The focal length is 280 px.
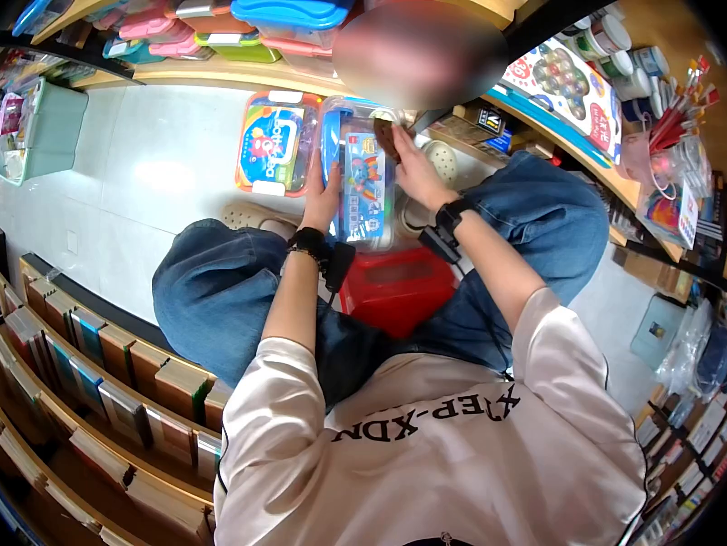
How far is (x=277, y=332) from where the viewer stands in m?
0.30

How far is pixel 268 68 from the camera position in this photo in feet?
1.66

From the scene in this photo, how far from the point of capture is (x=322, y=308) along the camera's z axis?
39.9cm

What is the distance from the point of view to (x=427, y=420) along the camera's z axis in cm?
25.9

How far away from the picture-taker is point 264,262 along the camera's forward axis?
391mm

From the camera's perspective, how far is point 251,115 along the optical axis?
0.51 meters

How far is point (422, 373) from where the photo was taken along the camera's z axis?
35.5cm

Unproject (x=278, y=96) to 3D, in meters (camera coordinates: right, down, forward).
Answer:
(-0.183, -0.388, 0.505)

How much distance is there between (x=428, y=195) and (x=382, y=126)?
14.0cm

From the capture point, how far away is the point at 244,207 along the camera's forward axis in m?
0.65

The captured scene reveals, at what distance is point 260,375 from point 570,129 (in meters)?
0.55

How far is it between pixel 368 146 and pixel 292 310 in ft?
0.94

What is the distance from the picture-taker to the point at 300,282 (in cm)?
34.3

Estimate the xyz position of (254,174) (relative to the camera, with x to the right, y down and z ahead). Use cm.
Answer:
(-24.1, -21.8, 55.8)

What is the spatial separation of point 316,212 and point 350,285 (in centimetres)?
24.0

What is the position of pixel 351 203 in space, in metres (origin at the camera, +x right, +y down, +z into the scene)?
(-0.018, -0.112, 0.443)
